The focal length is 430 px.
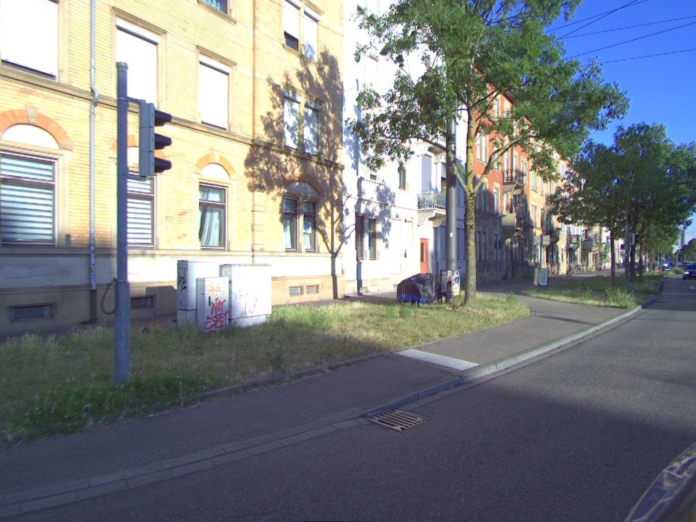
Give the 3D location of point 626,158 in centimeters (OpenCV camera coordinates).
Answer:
(1202, -427, 1913)

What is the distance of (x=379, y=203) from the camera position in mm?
19952

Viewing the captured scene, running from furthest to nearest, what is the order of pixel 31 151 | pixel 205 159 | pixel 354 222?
pixel 354 222 > pixel 205 159 > pixel 31 151

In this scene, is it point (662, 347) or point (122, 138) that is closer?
point (122, 138)

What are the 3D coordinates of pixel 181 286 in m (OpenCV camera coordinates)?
(-3.42, 0.49, 8.69)

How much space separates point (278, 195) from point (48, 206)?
6.83m

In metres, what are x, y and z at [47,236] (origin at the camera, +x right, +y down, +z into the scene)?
(-6.71, -0.52, 9.36)

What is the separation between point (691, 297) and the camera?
20.0m

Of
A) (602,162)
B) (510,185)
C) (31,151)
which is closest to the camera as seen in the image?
(31,151)

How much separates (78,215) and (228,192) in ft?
14.6

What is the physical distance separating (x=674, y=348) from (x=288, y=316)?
7515 mm

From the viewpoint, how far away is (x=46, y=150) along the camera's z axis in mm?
9055

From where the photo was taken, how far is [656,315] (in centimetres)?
1334

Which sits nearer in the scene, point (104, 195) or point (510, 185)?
point (104, 195)

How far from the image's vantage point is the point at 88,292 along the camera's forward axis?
9671 millimetres

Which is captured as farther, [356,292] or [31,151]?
[356,292]

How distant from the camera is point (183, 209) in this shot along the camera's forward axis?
11747 millimetres

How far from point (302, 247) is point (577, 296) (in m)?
11.3

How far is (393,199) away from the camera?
2106 centimetres

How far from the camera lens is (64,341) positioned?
7144 mm

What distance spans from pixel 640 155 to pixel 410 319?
14.8 meters

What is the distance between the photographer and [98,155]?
989 cm

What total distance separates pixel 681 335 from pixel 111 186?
1311cm
